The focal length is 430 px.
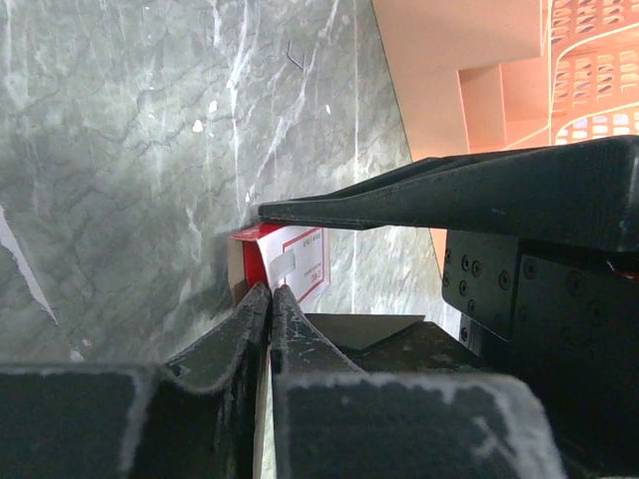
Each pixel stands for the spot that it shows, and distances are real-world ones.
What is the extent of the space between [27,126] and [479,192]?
11.3 centimetres

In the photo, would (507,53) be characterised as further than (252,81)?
Yes

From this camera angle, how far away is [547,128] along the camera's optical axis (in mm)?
332

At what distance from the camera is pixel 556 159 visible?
98 mm

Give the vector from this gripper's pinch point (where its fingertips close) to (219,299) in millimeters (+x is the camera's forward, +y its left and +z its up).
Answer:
(8, 21, -4)

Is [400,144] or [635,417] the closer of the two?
[635,417]

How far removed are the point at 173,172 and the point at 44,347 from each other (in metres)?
0.063

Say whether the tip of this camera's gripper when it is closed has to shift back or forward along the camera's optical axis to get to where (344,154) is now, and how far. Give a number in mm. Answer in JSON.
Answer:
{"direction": "forward", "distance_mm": 90}

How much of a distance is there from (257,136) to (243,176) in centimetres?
1.9

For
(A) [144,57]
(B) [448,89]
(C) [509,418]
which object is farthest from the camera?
(B) [448,89]

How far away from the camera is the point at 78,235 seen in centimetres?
10.9

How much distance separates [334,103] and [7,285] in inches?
6.89

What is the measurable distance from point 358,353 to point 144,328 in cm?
7.0

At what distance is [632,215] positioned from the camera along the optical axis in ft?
0.284

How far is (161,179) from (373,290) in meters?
0.181

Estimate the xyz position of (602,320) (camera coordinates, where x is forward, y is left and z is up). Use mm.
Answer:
(106, -67, -19)

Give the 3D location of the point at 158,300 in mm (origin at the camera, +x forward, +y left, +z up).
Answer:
(133, 51, -19)

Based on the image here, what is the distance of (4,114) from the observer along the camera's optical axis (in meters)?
0.092

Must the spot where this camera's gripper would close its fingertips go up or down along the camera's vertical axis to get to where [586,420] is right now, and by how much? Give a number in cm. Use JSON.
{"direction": "down", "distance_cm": 2.6}

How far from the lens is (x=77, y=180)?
0.355 ft

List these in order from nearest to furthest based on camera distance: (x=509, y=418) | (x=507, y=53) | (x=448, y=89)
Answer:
1. (x=509, y=418)
2. (x=507, y=53)
3. (x=448, y=89)

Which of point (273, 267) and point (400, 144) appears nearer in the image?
point (273, 267)

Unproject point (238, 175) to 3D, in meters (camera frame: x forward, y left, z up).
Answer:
(0.163, 0.031, 0.025)

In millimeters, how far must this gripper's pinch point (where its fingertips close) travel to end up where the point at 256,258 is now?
13

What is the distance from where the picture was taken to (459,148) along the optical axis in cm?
31.2

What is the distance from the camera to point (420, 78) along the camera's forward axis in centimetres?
28.5

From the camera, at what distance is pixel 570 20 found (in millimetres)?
431
